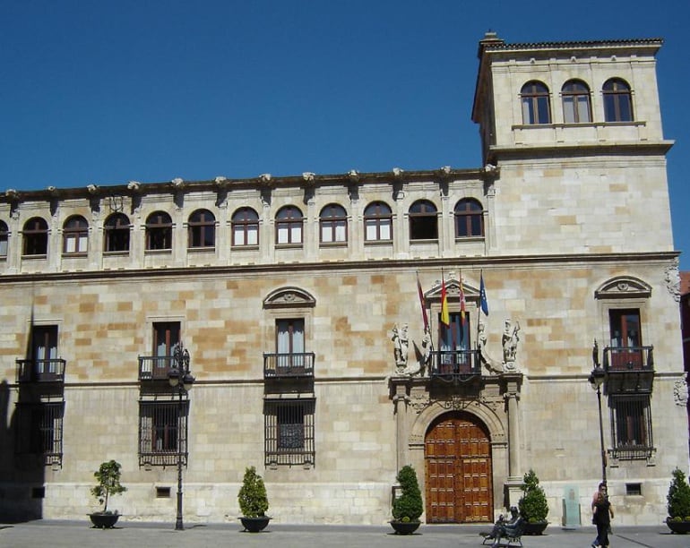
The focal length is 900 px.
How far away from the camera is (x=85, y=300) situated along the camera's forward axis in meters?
35.4

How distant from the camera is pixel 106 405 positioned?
3444 centimetres

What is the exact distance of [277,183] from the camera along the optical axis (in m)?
35.1

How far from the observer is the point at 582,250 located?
3356cm

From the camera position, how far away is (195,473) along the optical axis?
33.4 m

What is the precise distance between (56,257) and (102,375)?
205 inches

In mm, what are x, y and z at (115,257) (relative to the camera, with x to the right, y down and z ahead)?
(-9095, -656, 35656)

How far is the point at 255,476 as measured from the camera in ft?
102

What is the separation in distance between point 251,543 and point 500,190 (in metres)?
16.1

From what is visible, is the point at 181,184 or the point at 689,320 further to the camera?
the point at 689,320

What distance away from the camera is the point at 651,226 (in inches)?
1323

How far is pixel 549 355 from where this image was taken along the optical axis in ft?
108

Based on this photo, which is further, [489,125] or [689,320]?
[689,320]

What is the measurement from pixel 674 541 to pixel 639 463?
491cm

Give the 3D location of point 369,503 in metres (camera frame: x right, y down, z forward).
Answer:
(0.89, 8.29, 32.50)

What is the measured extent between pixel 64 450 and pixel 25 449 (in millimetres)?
1645

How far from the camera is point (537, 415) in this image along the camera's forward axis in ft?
107

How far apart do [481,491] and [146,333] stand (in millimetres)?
13919

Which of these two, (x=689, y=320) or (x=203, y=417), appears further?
(x=689, y=320)

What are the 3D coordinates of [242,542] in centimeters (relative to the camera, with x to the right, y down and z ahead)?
(-311, 812, 2728)

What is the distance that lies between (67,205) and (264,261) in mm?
8571
